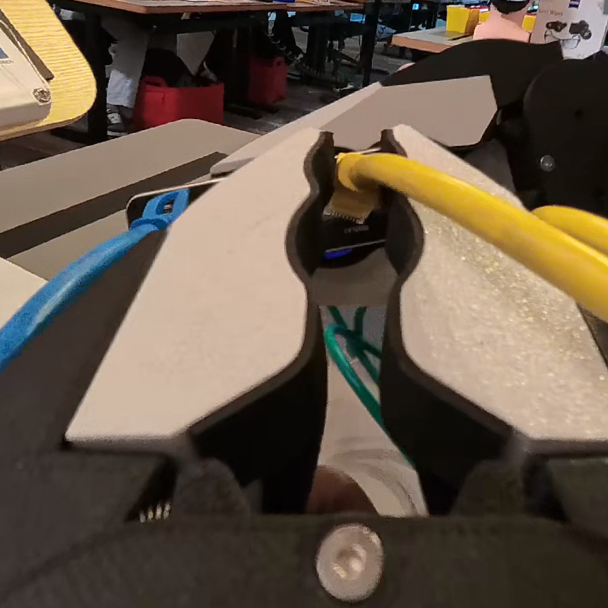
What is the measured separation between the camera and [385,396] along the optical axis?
8.4cm

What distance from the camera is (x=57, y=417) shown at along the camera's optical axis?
0.07m

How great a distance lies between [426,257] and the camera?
0.09 meters

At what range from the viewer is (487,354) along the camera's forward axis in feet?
0.24

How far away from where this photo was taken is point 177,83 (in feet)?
9.52

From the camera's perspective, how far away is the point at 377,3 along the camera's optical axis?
3511 mm

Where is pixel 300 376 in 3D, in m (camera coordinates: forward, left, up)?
(0.074, 0.000, -0.008)

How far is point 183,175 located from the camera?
73.8 cm

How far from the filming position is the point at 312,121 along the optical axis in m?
0.17

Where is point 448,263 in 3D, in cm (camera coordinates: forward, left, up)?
(8.6, -2.3, 0.7)

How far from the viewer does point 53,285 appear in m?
0.10
